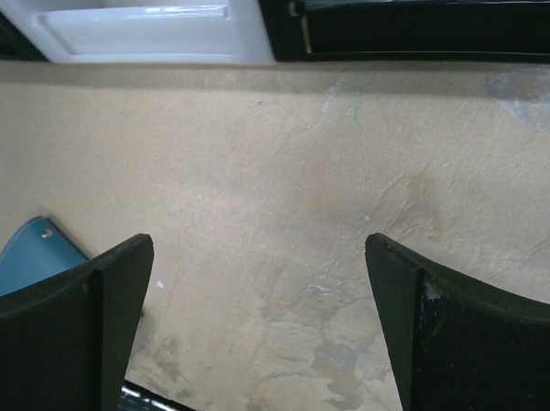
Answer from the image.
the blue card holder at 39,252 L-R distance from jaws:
Left: 15.1 centimeters
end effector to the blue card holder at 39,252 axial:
4.6 centimeters
